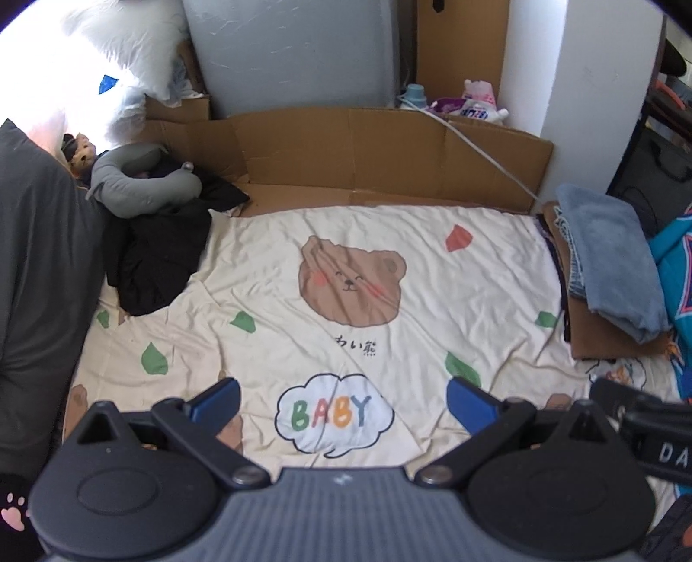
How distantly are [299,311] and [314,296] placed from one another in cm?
3.8

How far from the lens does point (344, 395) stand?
1.546 feet

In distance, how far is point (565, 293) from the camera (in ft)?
1.619

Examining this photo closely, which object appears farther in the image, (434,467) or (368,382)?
(368,382)

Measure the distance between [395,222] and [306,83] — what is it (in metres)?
0.375

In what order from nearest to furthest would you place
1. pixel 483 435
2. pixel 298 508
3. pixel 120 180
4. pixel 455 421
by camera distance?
pixel 298 508 → pixel 483 435 → pixel 455 421 → pixel 120 180

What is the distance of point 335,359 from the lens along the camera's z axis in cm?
50.7

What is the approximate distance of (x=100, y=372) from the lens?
501 mm

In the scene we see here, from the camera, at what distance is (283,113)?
2.050 feet

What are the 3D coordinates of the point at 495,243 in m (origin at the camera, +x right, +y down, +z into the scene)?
(0.318, -0.119, 0.610)

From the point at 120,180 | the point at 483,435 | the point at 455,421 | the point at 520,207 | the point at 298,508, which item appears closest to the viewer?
the point at 298,508

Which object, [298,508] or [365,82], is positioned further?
[365,82]

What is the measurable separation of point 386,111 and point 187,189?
47.0 cm

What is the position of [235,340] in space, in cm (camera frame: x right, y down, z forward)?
(-19.3, 7.1, 53.9)

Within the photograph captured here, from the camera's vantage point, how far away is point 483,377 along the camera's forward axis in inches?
18.19

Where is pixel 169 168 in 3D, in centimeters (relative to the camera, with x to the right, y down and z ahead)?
(-45.7, -34.6, 69.3)

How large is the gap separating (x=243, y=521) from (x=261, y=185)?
87.2cm

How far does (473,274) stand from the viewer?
57.8cm

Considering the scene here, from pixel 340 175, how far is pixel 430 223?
25.7 centimetres

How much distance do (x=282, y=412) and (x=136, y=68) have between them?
2.534 ft

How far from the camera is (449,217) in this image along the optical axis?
662mm

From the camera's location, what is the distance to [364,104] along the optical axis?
24.36 inches

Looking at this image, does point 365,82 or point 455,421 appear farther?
point 365,82
